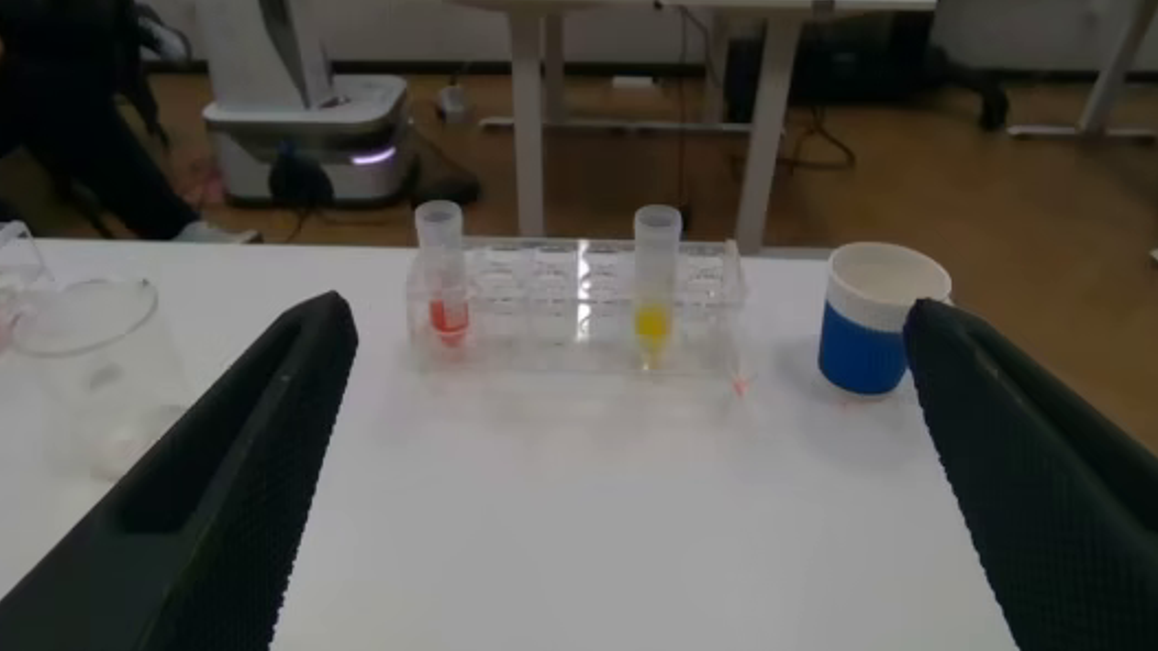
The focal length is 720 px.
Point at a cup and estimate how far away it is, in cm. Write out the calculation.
Location: (886, 276)
Edges: (874, 394), (895, 244)
Span in the image = sqrt((895 - 874)^2 + (394 - 244)^2) = 151 px
True span: about 10.5 cm
Distance = focal length * true span / span in the image = 720 * 10.5 / 151 = 50.1 cm
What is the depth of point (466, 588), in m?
0.39
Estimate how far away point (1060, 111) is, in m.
2.95
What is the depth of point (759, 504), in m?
0.44
